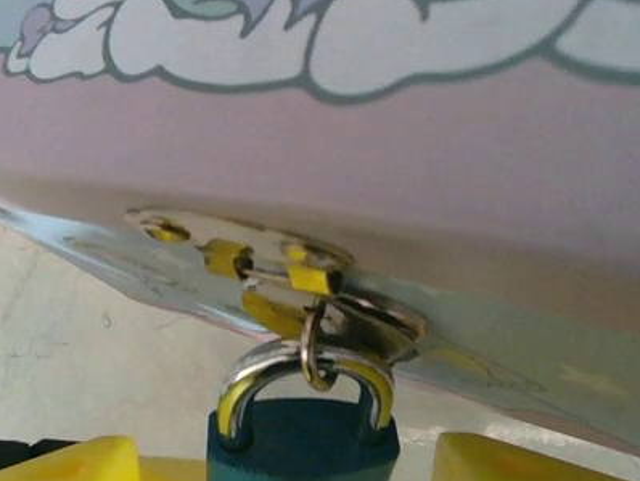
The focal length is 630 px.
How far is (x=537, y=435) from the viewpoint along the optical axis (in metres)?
0.181

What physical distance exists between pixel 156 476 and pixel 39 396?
9.75 inches

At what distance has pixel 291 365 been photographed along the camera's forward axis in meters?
0.084

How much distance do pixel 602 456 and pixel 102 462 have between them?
0.462 feet

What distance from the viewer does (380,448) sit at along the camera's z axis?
0.082 metres

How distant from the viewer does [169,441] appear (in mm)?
269

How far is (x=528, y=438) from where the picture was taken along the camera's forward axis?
182 mm

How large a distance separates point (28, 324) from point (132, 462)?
10.15 inches

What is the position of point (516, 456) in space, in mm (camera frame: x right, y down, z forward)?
(25, 28, 83)

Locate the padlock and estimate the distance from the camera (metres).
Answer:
(299, 472), 0.081 metres

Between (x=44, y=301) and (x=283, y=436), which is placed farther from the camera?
(x=44, y=301)

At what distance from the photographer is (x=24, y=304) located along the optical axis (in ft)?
1.023

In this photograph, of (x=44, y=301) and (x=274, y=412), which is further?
(x=44, y=301)

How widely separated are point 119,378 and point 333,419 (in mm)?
220

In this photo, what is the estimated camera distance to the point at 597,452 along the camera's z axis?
17.3 cm

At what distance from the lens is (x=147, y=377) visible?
0.882 ft

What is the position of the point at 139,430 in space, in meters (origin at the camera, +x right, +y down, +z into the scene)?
(-0.081, 0.085, 0.280)
